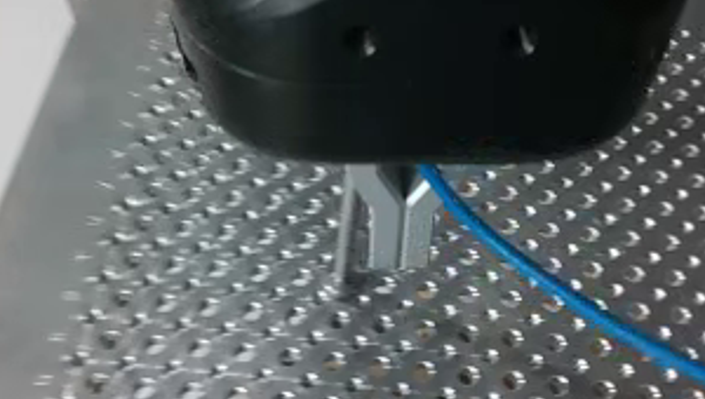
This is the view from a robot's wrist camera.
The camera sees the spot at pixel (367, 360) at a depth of 31.8 cm.
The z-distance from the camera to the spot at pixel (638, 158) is 38.8 cm.
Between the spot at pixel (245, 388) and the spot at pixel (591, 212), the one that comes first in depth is the spot at pixel (245, 388).
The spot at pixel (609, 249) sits 35.4 cm from the camera.
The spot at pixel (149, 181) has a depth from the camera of 36.2 cm.
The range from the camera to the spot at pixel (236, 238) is 34.7 cm.
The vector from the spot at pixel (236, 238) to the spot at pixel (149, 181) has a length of 5.6 cm.
